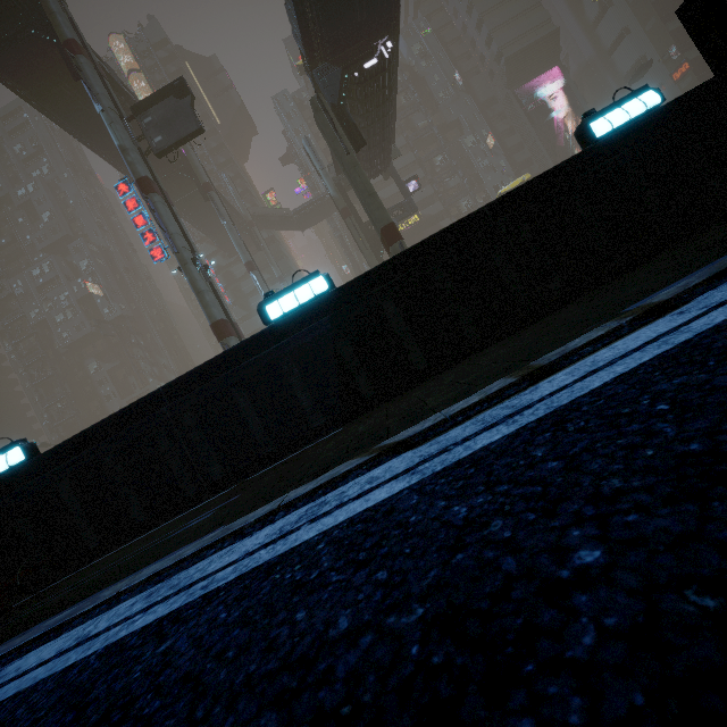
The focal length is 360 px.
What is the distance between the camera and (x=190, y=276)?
1966 cm

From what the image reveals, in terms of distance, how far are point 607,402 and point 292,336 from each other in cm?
491

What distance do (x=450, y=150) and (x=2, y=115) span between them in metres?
80.9

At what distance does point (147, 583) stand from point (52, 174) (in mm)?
90732

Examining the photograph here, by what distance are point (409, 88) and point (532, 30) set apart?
63.8ft

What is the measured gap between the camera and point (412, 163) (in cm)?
5728

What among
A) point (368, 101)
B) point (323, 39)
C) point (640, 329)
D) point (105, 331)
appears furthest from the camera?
point (105, 331)

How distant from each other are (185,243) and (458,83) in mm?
61335

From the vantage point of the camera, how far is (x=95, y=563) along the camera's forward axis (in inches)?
211

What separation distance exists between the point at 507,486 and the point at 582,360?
1.41m

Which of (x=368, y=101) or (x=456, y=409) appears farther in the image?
(x=368, y=101)

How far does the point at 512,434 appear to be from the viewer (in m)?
1.46

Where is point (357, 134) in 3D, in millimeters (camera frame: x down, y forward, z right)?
(-12613, 20031, -344)

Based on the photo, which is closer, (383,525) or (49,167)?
(383,525)

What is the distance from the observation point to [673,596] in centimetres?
51

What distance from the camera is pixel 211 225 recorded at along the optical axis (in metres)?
49.7

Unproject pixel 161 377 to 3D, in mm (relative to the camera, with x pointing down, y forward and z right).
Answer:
(2488, 63688, -35327)

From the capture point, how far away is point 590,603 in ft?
1.86

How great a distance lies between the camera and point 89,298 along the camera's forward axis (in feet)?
207

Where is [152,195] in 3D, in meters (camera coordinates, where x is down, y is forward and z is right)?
(-9.15, 19.84, -11.50)

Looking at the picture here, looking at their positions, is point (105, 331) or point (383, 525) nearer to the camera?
point (383, 525)

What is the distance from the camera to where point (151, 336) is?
63.9 metres

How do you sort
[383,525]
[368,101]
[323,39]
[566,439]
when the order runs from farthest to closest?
[368,101]
[323,39]
[383,525]
[566,439]
